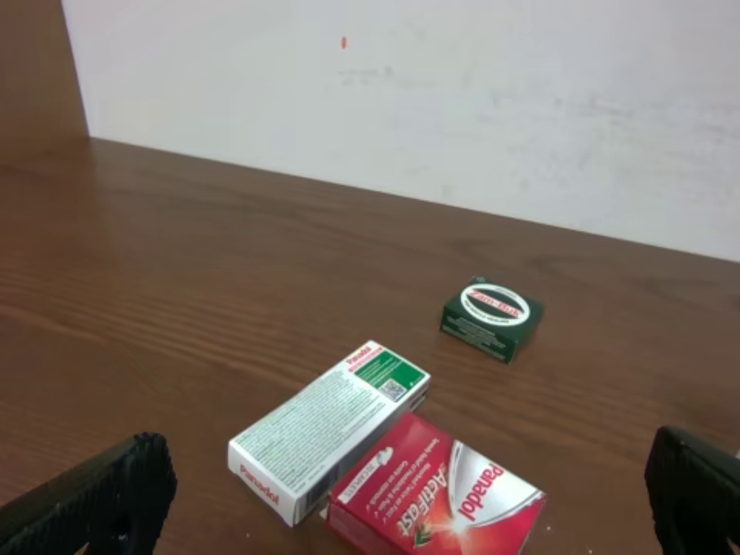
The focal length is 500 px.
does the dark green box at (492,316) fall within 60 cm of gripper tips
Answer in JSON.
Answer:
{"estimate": true}
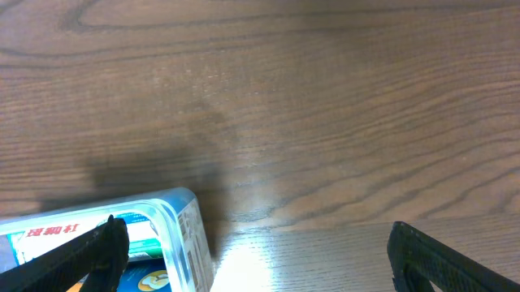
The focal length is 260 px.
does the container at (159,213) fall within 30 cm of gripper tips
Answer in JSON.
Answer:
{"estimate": true}
